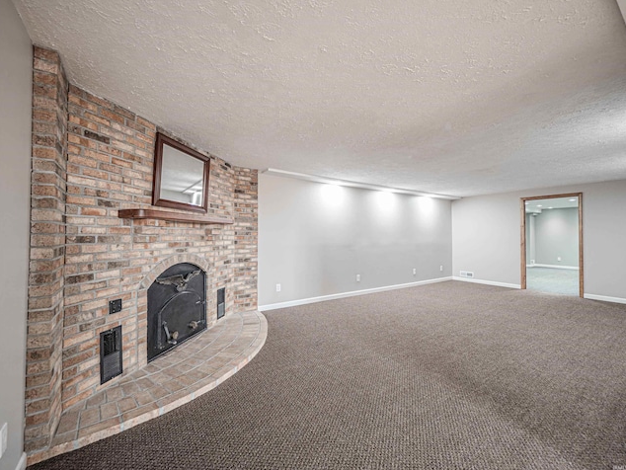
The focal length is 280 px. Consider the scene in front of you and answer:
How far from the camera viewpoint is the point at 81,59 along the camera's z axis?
1660mm

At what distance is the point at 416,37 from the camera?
1.44m

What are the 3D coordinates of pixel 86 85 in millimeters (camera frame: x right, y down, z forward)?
(-1591, -1050, 1941)

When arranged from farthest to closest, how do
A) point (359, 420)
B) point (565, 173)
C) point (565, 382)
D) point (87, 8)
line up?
point (565, 173) → point (565, 382) → point (359, 420) → point (87, 8)

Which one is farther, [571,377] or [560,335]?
[560,335]

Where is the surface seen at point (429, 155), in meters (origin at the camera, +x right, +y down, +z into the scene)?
(1.53, -1.05, 3.66)

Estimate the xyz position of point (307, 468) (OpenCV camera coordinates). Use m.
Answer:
(-0.03, 1.27, 1.50)

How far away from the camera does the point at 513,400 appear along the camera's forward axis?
2.11 m

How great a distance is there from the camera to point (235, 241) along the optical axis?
4301mm

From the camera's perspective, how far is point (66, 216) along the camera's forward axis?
188 cm

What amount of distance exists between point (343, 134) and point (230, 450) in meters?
2.77

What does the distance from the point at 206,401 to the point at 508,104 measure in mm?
3318

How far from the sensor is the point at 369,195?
6.00 m

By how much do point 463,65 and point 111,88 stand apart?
7.84ft

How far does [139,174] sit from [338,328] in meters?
2.91

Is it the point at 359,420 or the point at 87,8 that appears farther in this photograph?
the point at 359,420

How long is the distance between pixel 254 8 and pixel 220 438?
2373mm

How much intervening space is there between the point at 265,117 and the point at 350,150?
1319 mm

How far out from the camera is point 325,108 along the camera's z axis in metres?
2.28

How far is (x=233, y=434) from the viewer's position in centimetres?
176

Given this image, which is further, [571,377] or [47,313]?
[571,377]

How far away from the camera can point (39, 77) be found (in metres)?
1.57

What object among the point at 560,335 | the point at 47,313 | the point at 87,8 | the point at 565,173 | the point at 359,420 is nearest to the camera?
the point at 87,8
